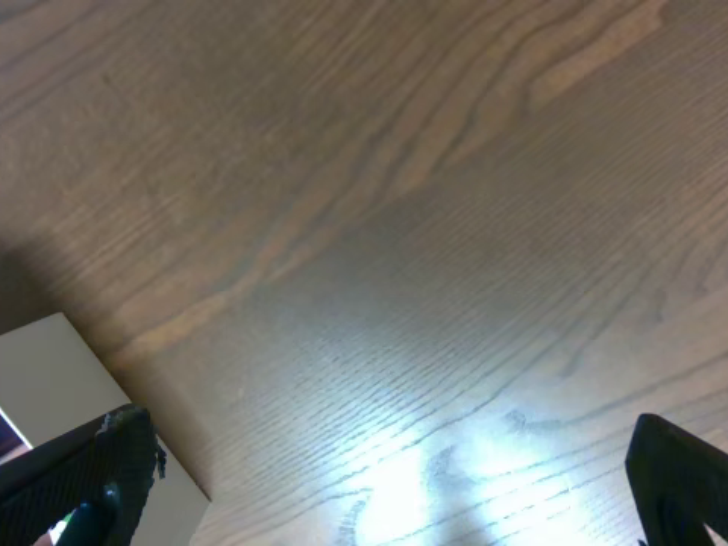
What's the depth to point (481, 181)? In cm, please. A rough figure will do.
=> 34 centimeters.
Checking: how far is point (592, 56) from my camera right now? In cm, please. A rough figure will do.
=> 32 centimeters.
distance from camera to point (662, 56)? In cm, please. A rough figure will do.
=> 32 centimeters.
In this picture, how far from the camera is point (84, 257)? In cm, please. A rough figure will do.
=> 37 centimeters.
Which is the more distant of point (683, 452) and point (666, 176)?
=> Point (666, 176).
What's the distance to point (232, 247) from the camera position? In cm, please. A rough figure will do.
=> 36 centimeters.
